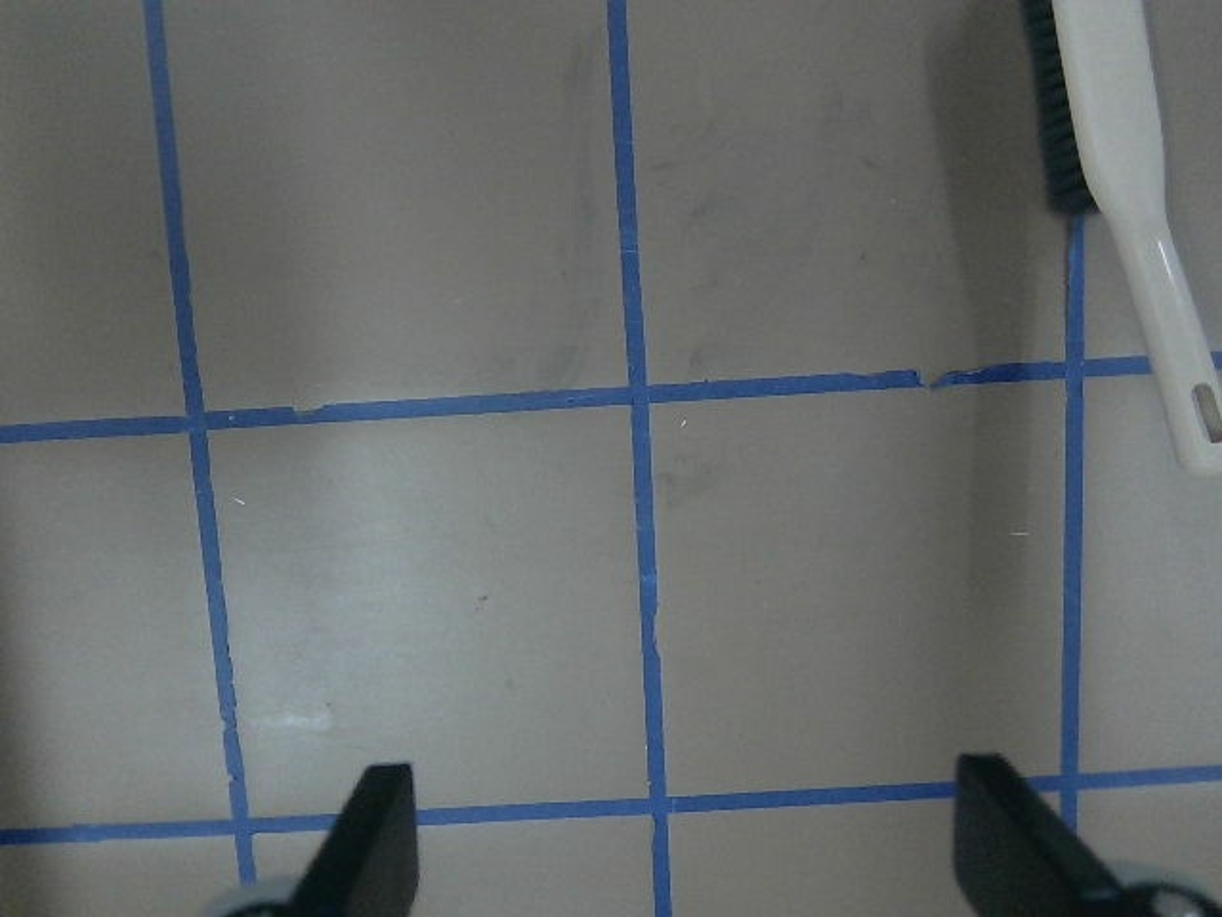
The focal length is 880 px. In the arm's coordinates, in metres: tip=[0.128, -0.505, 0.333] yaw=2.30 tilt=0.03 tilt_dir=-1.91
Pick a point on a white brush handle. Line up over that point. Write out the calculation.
White brush handle: pixel (1100, 33)
Spot straight below the gripper: (648, 523)
Gap right in the picture: about 0.213 m
Gap up in the picture: about 0.235 m
Picture right, in the arm's axes = (cos(yaw), sin(yaw)) = (cos(2.30), sin(2.30)) = (-0.666, 0.746)
Picture up, in the arm's axes = (-sin(yaw), cos(yaw)) = (-0.746, -0.666)
Move = gap right * picture right + gap up * picture up = 0.213 * (-0.666, 0.746) + 0.235 * (-0.746, -0.666) = (-0.317, 0.002) m
New position = tip + move = (0.128, -0.505) + (-0.317, 0.002) = (-0.189, -0.503) m
Length of the move = sqrt((-0.317)^2 + 0.002^2) = 0.317 m
Already lined up (within 0.02 m)? 0.317 >= 0.02, so no
